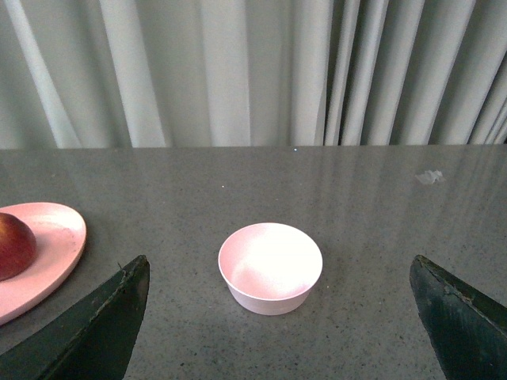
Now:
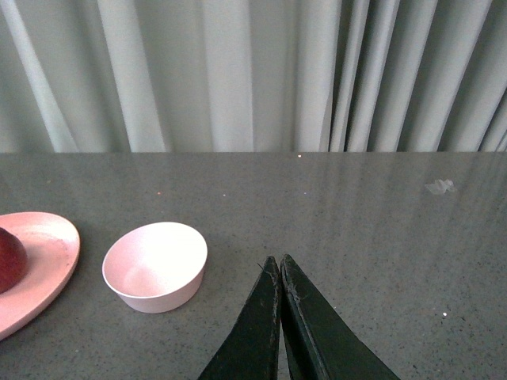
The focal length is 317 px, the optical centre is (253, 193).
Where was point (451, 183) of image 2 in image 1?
[440, 173]
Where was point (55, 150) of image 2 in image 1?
[59, 146]
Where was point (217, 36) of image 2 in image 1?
[215, 34]
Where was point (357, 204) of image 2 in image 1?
[350, 194]
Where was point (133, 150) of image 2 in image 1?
[134, 146]
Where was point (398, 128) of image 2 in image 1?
[390, 122]
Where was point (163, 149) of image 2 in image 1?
[163, 144]
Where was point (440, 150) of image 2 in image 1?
[430, 143]
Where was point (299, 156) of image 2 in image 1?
[295, 149]
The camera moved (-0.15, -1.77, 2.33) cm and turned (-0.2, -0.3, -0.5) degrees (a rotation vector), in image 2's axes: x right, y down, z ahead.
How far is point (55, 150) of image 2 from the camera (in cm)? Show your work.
Match in image 1: (59, 146)
Lens distortion: small
With the camera's turn undone = (59, 146) rotated by (0.2, 0.3, 0.5) degrees = (62, 143)
Disparity in x = 62 − 55 = 7 px, too small to triangulate
Depth ≈ 70.6 cm
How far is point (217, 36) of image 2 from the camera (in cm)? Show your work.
Match in image 1: (215, 34)
Lens distortion: small
With the camera's turn undone = (215, 34) rotated by (0.2, 0.3, 0.5) degrees = (218, 32)
Disparity in y = 32 − 36 = -4 px, too small to triangulate
Depth ≈ 56.4 cm
